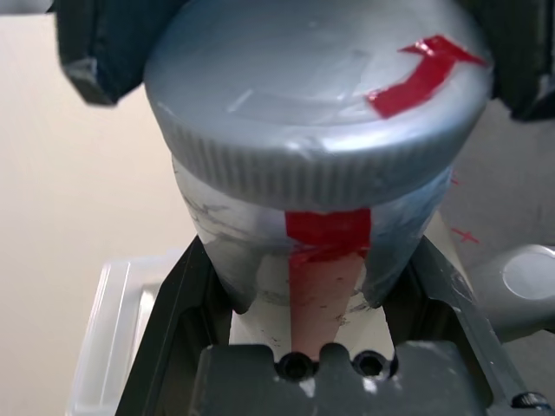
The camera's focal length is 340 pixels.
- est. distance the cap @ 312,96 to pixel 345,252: 2.8 centimeters.
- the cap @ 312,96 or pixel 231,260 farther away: Pixel 231,260.
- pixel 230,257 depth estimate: 7.1 centimeters.
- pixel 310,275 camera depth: 6.6 centimeters.
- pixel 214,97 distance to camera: 4.8 centimeters.
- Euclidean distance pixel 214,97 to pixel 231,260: 3.5 centimeters.
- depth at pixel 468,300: 7.6 centimeters.
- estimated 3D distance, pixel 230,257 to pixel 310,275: 1.7 centimeters.
